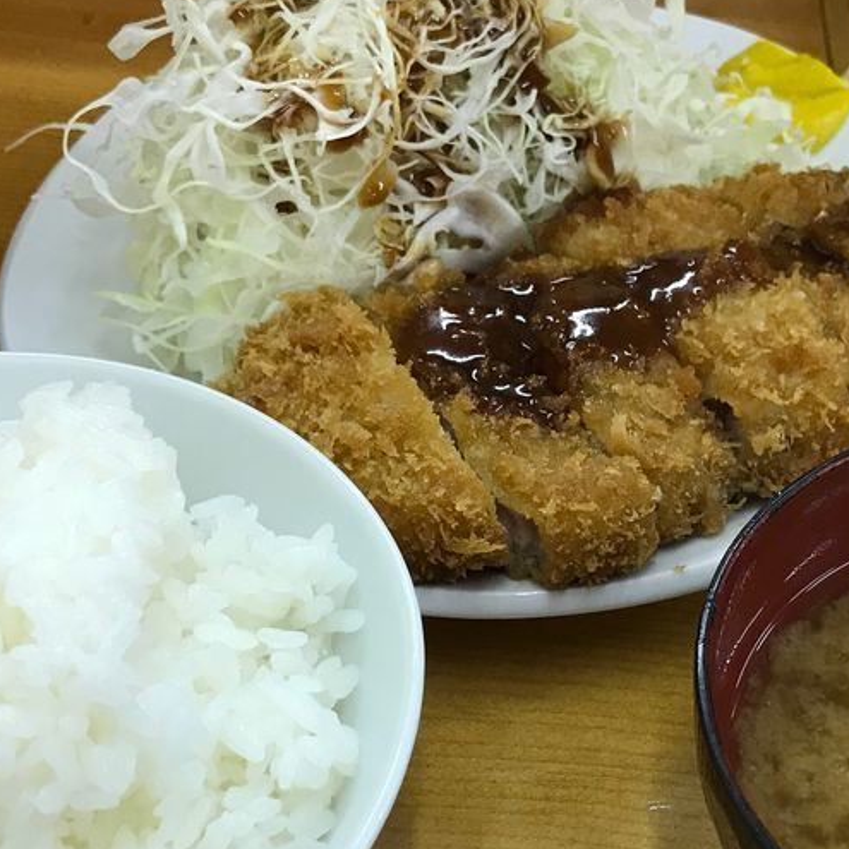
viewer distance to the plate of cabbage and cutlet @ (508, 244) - 424 mm
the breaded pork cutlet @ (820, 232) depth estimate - 405 mm
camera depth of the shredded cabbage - 422 mm
